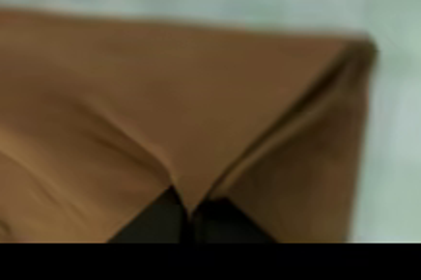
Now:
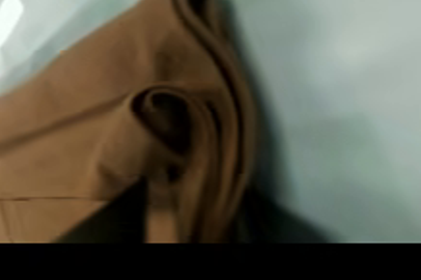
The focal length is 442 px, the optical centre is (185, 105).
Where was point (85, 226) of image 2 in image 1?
moved
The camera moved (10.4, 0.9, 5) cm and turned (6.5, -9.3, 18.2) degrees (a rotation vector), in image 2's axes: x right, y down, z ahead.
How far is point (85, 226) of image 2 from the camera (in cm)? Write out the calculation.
Match in image 1: it moved, so can't triangulate
Depth by eye ≈ 13.8 cm
